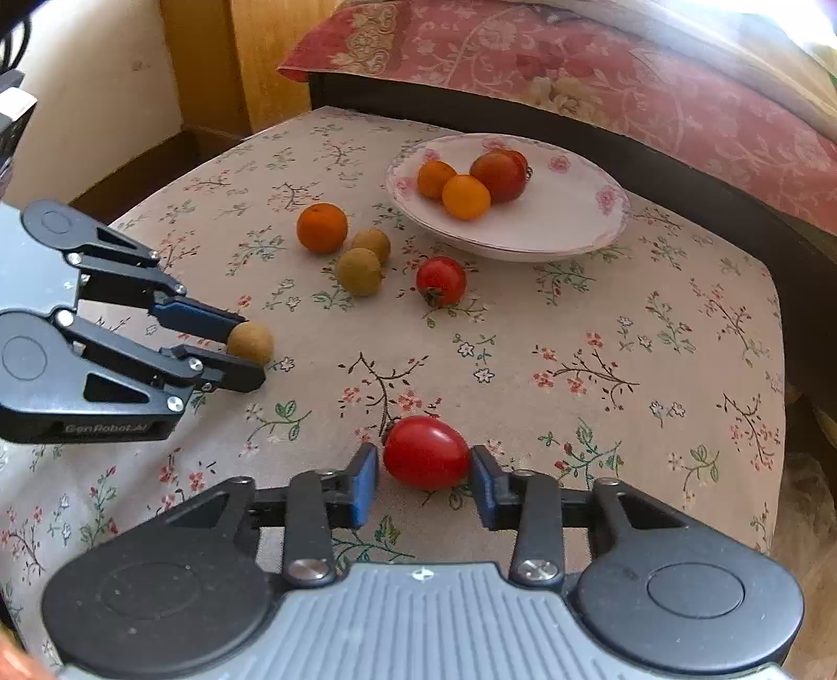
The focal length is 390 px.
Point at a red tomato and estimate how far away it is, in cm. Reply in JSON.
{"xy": [426, 453], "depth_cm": 13.3}
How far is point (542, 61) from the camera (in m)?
0.283
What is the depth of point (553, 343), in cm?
21.0
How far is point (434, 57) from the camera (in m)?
0.339
